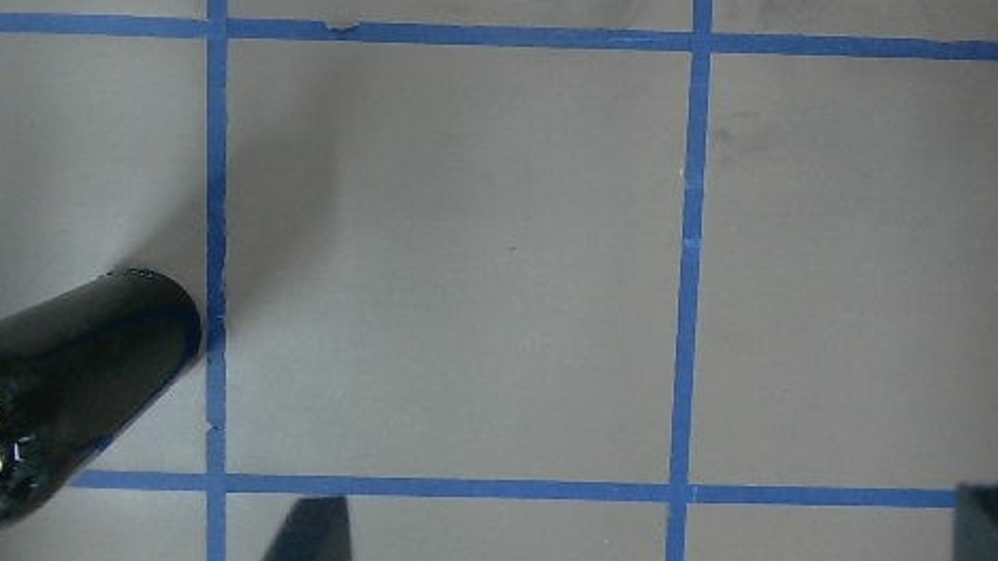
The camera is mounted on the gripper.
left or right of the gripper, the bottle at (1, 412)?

The bottle at (1, 412)? left.

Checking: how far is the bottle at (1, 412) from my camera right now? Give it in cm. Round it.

Its depth is about 35 centimetres.

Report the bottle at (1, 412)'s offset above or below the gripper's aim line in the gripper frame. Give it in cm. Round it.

It's 6 centimetres down.

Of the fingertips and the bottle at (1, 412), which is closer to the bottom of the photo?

The fingertips are closer to the bottom edge than the bottle at (1, 412).

